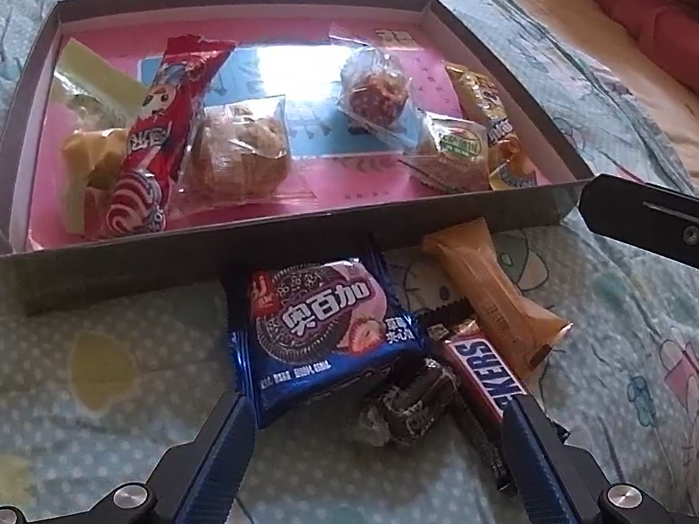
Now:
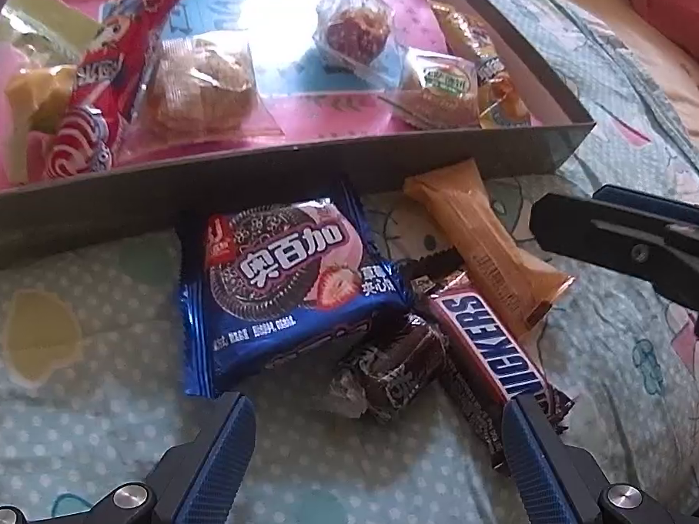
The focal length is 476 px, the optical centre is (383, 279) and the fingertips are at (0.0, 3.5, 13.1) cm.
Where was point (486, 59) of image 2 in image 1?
[496, 121]
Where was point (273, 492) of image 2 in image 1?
[308, 508]
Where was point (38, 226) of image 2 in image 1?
[98, 275]
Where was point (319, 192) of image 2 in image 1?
[348, 251]
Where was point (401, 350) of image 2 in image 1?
[419, 388]
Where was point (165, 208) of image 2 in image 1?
[211, 262]
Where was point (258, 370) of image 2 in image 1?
[297, 406]
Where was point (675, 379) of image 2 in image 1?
[668, 412]
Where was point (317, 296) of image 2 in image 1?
[348, 344]
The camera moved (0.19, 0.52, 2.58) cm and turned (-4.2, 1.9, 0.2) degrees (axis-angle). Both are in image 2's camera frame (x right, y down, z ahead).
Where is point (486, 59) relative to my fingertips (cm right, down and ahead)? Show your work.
Same point in image 1: (496, 121)
Lens distortion: too large to triangulate
Estimated depth ≈ 22.6 cm
Right of the camera ≈ 5.4 cm
Down from the camera ≈ -11.5 cm
Offset = (right, down, depth) - fingertips = (5.4, -11.5, 22.6) - (0.0, 3.5, 13.1) = (5.4, -15.0, 9.5) cm
Between the fingers? no
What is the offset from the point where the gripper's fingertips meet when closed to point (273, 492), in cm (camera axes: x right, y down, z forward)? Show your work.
Same point in image 1: (308, 508)
Lens distortion: too large to triangulate
Estimated depth ≈ 12.7 cm
Right of the camera ≈ -3.2 cm
Down from the camera ≈ 6.2 cm
Offset = (right, down, depth) - fingertips = (-3.2, 6.2, 12.7) - (0.0, 3.5, 13.1) = (-3.2, 2.7, -0.4) cm
Between the fingers? no
